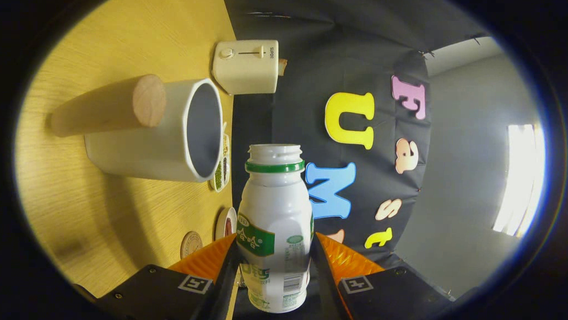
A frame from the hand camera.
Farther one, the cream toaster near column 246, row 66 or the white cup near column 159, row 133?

The cream toaster

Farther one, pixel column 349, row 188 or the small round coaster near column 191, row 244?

Pixel column 349, row 188

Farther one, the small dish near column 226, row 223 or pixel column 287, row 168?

The small dish near column 226, row 223

